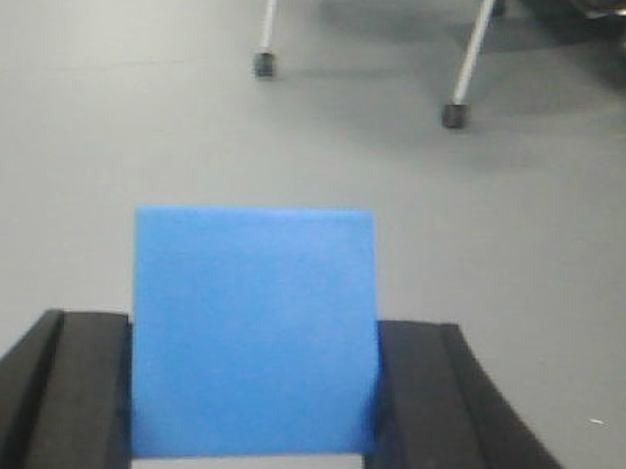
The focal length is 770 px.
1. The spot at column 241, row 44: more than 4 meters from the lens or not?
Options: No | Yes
No
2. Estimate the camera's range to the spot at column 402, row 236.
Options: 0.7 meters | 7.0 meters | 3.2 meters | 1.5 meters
1.5 meters
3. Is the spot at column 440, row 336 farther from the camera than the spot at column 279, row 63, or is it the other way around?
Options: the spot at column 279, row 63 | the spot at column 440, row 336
the spot at column 279, row 63
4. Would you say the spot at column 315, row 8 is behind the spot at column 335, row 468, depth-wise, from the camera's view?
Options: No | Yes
Yes
